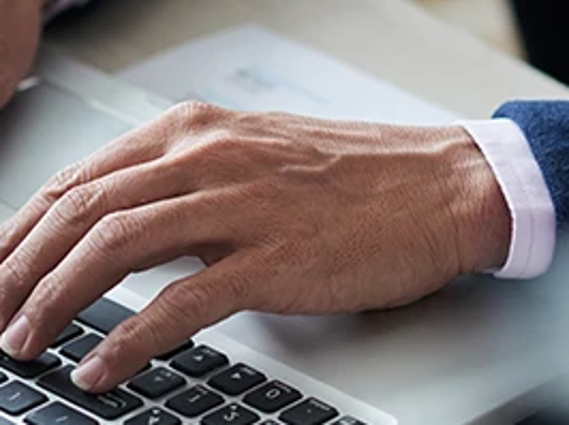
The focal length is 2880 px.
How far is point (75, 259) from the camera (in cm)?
85.4
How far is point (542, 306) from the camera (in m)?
0.884
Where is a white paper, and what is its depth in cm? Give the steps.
Pixel: (277, 80)
Edges: (122, 71), (456, 118)
Apparent size = √((456 − 122)² + (118 − 71)²) = 337 px
Real size ≈ 12.1 cm
Distance from the camera = focal length × real size ÷ apparent size = 2880 × 12.1 ÷ 337 = 103.4 cm
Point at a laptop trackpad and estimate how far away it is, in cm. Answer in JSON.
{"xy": [3, 152], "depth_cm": 97.8}
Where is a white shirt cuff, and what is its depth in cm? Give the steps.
Pixel: (518, 197)
Edges: (497, 120), (540, 274)
Apparent size = √((540 − 497)² + (274 − 120)²) = 160 px
Real size ≈ 5.0 cm
Distance from the camera = focal length × real size ÷ apparent size = 2880 × 5.0 ÷ 160 = 90.0 cm
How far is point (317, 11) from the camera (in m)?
1.083
